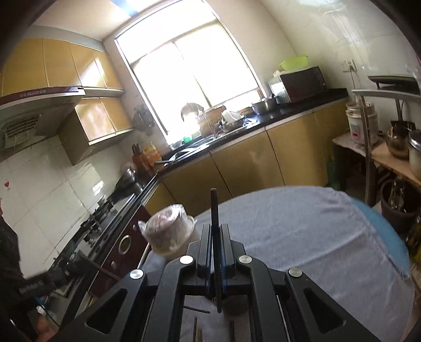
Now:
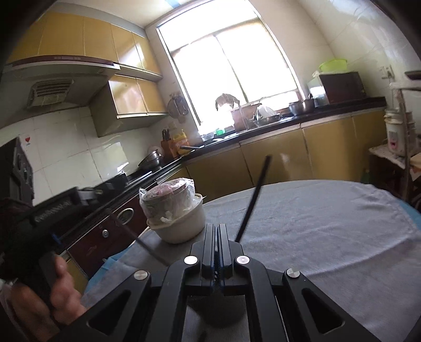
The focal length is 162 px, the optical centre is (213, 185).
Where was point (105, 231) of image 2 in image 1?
[113, 262]
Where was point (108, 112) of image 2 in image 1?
[78, 138]
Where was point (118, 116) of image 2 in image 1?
[89, 142]
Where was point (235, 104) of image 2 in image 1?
[200, 111]
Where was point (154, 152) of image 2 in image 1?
[128, 169]
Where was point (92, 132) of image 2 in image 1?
[66, 162]
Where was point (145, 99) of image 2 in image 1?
[111, 117]
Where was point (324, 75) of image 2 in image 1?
[285, 75]
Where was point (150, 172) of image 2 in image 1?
[133, 195]
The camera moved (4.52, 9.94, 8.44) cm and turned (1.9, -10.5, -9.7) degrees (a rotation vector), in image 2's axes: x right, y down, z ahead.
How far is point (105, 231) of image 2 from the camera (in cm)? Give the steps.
Match in image 1: (113, 262)
Lens distortion: too large to triangulate
Estimated depth: about 49.5 cm
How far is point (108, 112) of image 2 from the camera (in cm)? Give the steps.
Match in image 1: (78, 138)
Lens distortion: too large to triangulate
Estimated depth: about 96.0 cm
